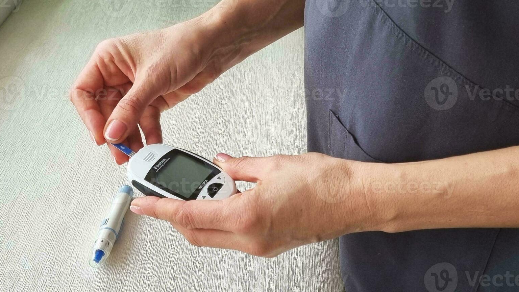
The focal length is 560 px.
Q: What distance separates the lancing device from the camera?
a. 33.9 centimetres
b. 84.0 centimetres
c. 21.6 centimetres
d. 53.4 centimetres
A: d.
